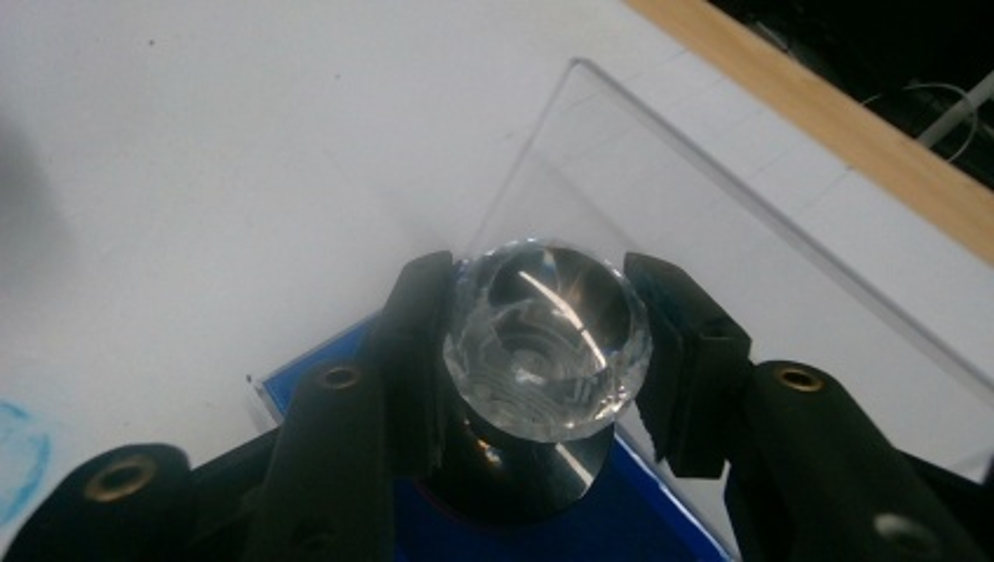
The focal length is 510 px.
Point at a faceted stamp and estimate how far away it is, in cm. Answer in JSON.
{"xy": [545, 340], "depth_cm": 8.7}
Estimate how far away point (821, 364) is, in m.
0.211
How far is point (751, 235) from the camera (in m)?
0.246
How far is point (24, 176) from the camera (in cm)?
20.7
